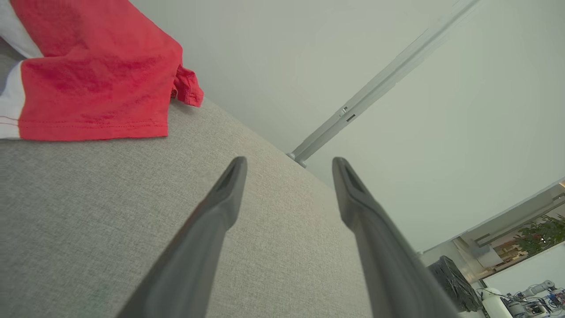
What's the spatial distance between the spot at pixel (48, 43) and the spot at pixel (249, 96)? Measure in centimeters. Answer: 53.4 centimeters
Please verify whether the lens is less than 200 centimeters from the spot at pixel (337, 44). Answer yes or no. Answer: yes
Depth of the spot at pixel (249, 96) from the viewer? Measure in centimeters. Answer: 70.7 centimeters
